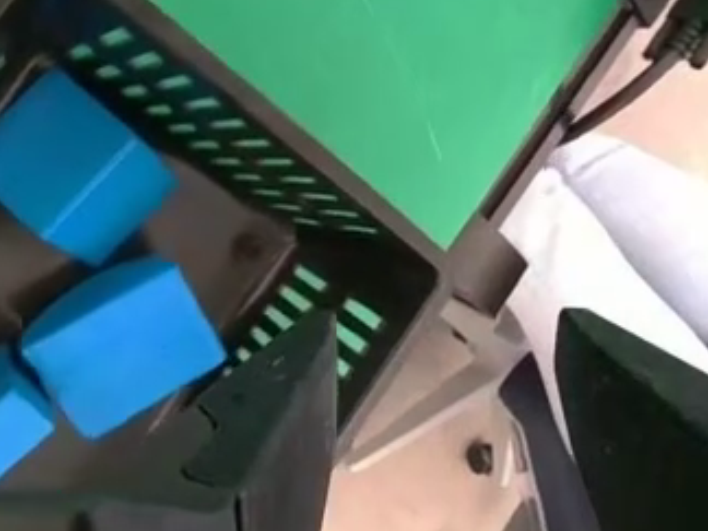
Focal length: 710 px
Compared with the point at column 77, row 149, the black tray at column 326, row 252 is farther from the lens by 32 millimeters.
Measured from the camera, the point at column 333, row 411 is 98 millimeters away.
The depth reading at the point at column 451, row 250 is 242 millimeters.
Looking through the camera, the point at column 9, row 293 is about 172 millimeters away.
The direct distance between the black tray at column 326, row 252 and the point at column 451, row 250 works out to 65 millimeters.
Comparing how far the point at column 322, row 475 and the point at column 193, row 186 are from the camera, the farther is the point at column 193, row 186.
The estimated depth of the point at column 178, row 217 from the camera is 186 millimeters.
